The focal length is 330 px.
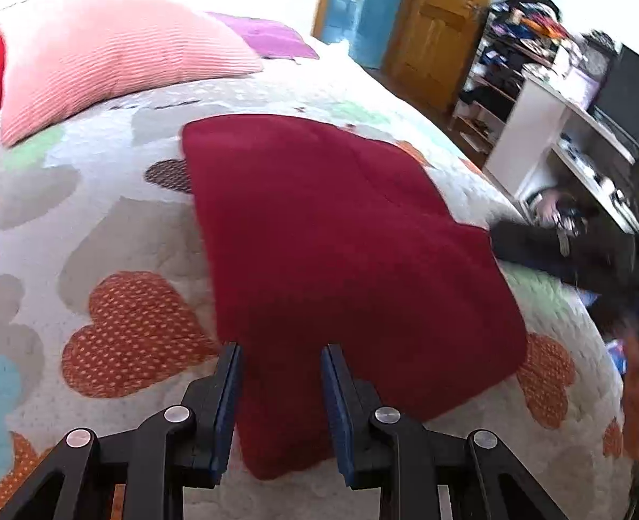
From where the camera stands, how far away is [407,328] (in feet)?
0.498

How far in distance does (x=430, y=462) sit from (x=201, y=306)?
150 millimetres

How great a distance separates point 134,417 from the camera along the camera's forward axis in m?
0.123

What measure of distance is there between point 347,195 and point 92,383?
6.95 inches

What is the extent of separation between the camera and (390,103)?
0.490 meters

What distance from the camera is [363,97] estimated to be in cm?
47.9

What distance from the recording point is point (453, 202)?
0.317m

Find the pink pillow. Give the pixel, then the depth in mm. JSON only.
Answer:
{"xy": [115, 54], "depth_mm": 298}

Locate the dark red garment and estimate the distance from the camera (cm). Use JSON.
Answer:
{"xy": [339, 258], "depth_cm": 15.8}

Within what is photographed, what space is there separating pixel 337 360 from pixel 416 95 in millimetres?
3001

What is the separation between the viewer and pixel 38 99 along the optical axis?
24.7cm

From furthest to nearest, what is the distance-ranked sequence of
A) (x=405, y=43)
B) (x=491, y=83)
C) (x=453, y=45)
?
(x=405, y=43) > (x=453, y=45) > (x=491, y=83)

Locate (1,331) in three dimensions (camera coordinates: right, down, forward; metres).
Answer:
(-0.192, 0.042, 0.127)

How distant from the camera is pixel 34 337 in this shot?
0.134 metres

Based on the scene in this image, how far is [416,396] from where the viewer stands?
0.464 ft

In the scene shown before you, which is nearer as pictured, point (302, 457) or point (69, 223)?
point (302, 457)

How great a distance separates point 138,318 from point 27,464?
0.106 meters

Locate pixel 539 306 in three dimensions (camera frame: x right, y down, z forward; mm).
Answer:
(197, 38, 244)

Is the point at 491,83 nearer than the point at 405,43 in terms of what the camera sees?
Yes
